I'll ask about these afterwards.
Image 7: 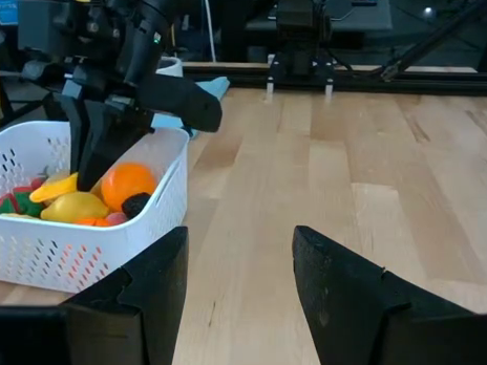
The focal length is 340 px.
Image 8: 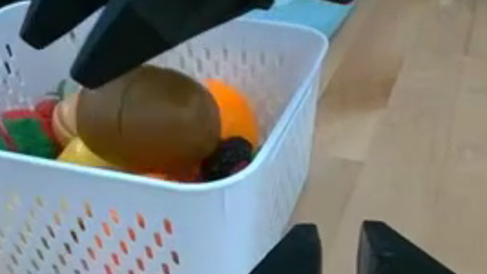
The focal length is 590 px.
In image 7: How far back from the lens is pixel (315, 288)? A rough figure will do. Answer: Approx. 9 cm
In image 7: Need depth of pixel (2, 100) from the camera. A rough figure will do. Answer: Approx. 240 cm
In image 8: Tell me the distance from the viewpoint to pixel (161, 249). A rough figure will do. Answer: Approx. 22 cm
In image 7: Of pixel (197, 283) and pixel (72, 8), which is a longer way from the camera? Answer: Pixel (197, 283)
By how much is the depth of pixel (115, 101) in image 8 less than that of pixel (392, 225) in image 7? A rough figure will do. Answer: 8 cm
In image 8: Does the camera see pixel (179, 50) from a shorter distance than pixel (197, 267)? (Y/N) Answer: N
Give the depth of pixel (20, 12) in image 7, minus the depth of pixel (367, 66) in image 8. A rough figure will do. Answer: -23 cm
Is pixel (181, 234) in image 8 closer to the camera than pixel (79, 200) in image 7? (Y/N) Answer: Y
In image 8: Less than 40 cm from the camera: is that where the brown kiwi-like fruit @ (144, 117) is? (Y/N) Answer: Y
